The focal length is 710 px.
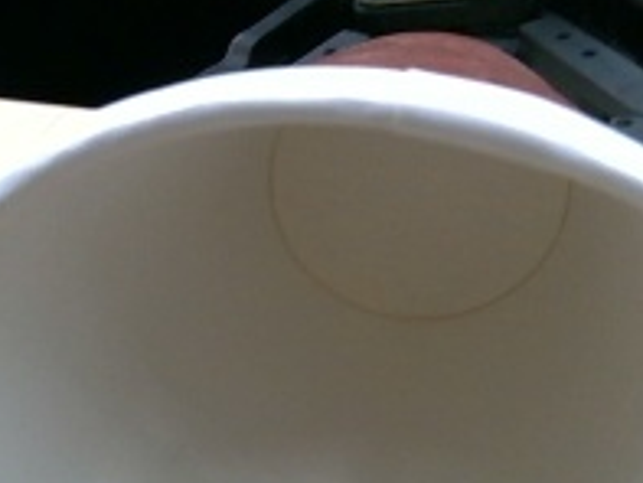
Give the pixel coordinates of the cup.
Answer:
[399,435]

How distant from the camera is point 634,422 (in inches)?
3.05

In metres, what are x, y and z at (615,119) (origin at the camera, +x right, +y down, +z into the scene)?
(0.056, -0.023, 0.146)

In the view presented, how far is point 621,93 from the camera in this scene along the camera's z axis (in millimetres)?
150

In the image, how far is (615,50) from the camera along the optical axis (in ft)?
0.572

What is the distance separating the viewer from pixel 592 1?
18.2 centimetres

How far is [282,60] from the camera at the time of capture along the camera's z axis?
18.9cm

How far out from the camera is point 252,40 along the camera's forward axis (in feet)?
0.606

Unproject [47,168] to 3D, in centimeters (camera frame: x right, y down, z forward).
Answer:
(-2.0, -0.5, 5.0)

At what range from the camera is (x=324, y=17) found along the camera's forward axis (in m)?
0.197

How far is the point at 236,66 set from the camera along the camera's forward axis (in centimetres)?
18.1
